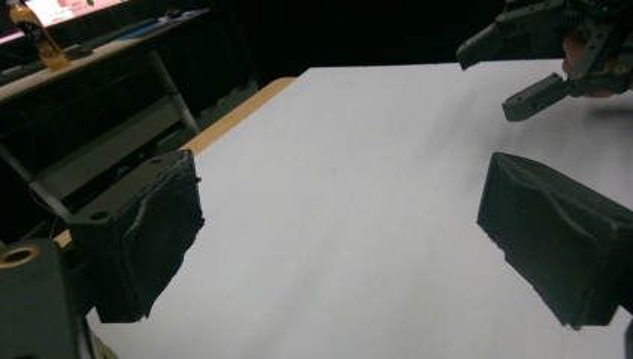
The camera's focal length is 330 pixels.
How far is the spot at (373, 243) from where the picture was taken? Give it in cm. Answer in JSON.
Answer: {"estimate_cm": 27.1}
What distance is the spot at (202, 120) from the camera at? Give it in cm. Answer in JSON.
Answer: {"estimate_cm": 222.8}
Report the depth value at the spot at (533, 72). Give it in cm. Answer in JSON.
Answer: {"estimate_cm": 43.1}
Let me check the distance from the spot at (533, 72) to the spot at (373, 243). Give it in cm. Answer in JSON.
Answer: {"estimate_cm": 35.1}
